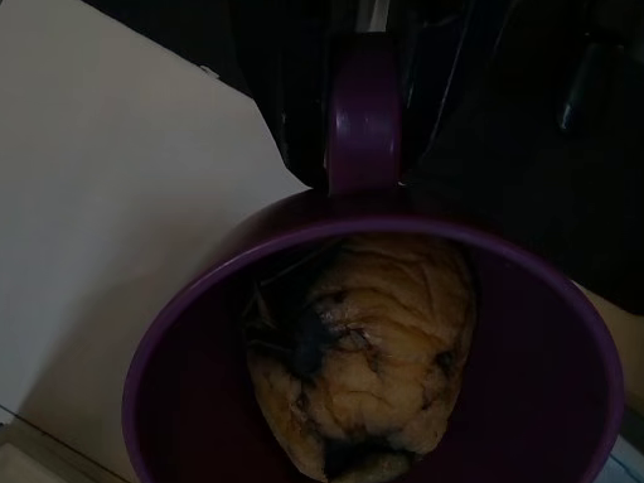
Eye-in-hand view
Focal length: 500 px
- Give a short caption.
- Wrinkled brown item in a purple cup
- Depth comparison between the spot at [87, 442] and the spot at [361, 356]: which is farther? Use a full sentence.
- Between the spot at [361, 356] and the spot at [87, 442], the one that lies farther from the camera is the spot at [87, 442].
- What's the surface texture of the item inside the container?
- Wrinkled, with dark patches
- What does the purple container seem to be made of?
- It seems to be made of smooth, slightly glossy plastic.
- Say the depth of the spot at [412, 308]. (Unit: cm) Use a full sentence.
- The range from the camera to the spot at [412, 308] is 11.0 cm.
